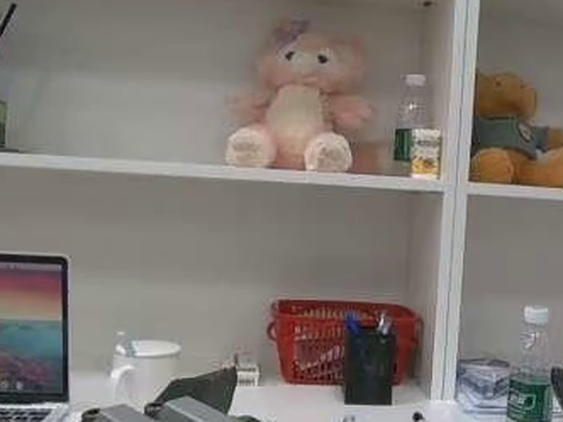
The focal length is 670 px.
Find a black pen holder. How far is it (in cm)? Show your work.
Pixel: (368, 349)
Endpoints: (370, 329), (370, 404)
Apparent size = 404 − 329 = 75 px
Physical size ≈ 11.2 cm
Distance from the camera = focal length × physical size ÷ apparent size = 670 × 11.2 ÷ 75 = 100.1 cm
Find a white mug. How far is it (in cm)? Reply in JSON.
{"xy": [143, 363], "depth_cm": 83.8}
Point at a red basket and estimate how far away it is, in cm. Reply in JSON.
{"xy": [309, 326], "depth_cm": 106.2}
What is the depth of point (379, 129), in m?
1.242
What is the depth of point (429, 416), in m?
0.961
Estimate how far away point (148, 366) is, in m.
0.840
